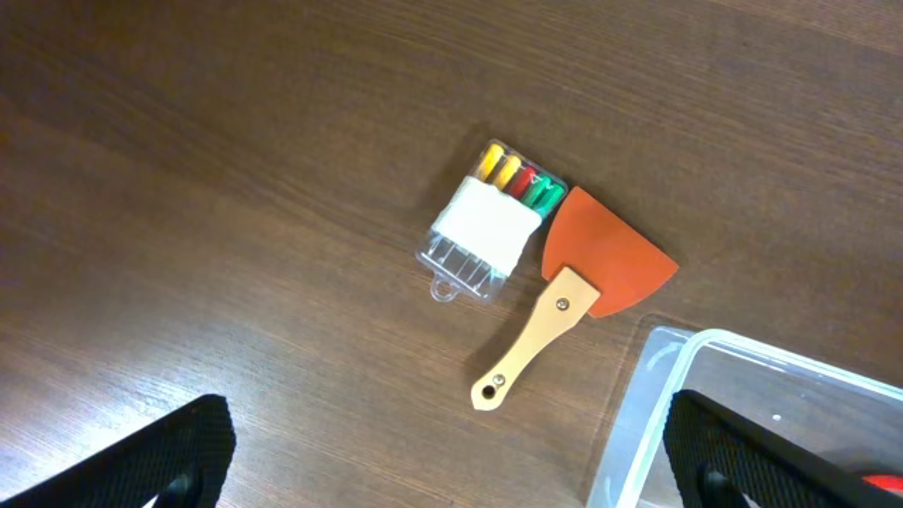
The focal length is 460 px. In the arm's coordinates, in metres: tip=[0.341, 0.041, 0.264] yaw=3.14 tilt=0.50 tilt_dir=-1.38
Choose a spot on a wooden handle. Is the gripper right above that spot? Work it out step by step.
Wooden handle: pixel (569, 297)
Where the gripper would land: (487, 309)
Offset right in the picture ≈ 0.062 m
Offset up in the picture ≈ 0.012 m
Picture right, in the arm's axes = (cos(yaw), sin(yaw)) = (cos(3.14), sin(3.14)) = (-1.000, 0.002)
Picture up, in the arm's axes = (-sin(yaw), cos(yaw)) = (-0.002, -1.000)
Move = offset right × picture right + offset up × picture up = 0.062 × (-1.000, 0.002) + 0.012 × (-0.002, -1.000) = (-0.062, -0.012) m
New position = tip + move = (0.341, 0.041) + (-0.062, -0.012) = (0.279, 0.029) m
Distance to move = √((-0.062)² + (-0.012)²) = 0.063 m
Lined up (within 0.02 m)? 0.063 ≥ 0.02, so no
